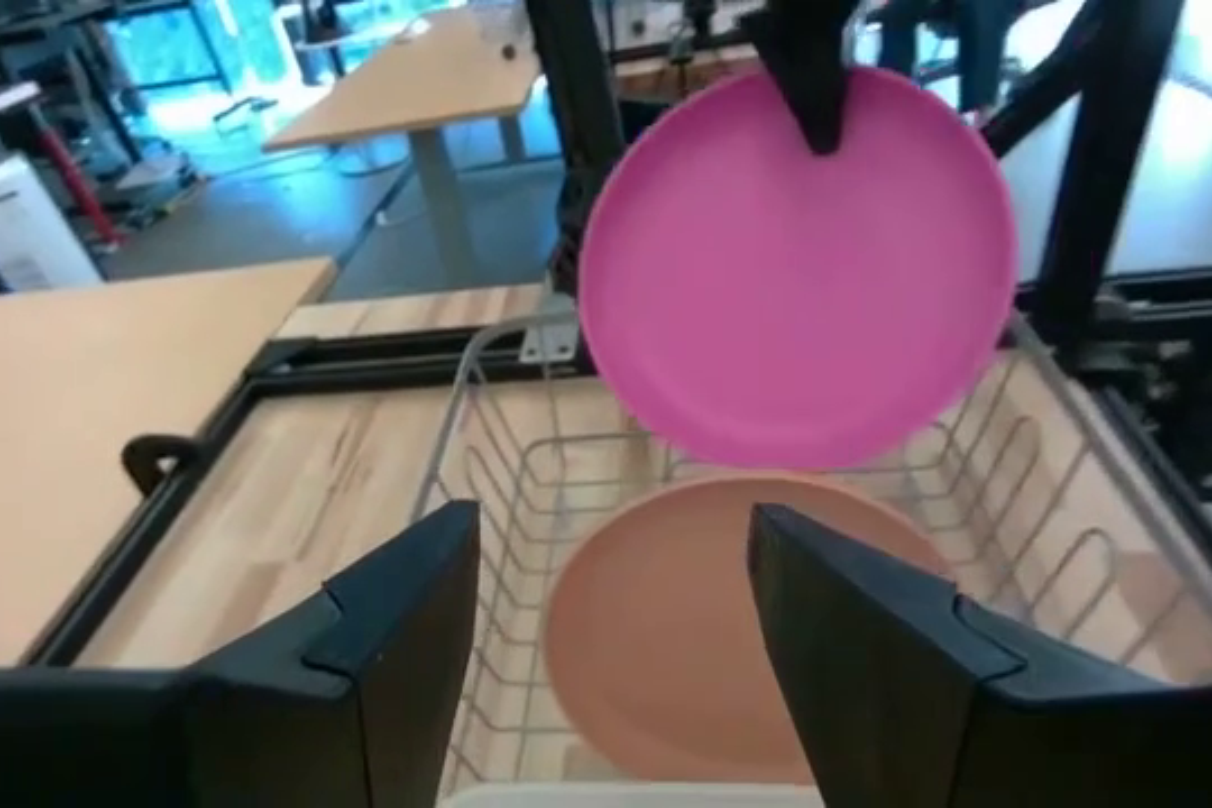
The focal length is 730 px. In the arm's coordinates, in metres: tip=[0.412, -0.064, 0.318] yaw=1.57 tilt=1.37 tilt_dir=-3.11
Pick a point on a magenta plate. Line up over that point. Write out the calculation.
Magenta plate: pixel (802, 268)
Where the gripper would land: below the image
Gap right in the image ≈ 0.102 m
Gap up in the image ≈ 0.256 m
Image right, in the arm's axes = (cos(yaw), sin(yaw)) = (cos(1.57), sin(1.57)) = (0.001, 1.000)
Image up, in the arm's axes = (-sin(yaw), cos(yaw)) = (-1.000, 0.001)
Move = gap right × image right + gap up × image up = 0.102 × (0.001, 1.000) + 0.256 × (-1.000, 0.001) = (-0.256, 0.102) m
Goal = tip + move = (0.412, -0.064) + (-0.256, 0.102) = (0.156, 0.038) m
Distance to move = √((-0.256)² + 0.102²) = 0.276 m
Lined up to begin with (within 0.02 m)? 0.276 ≥ 0.02, so no
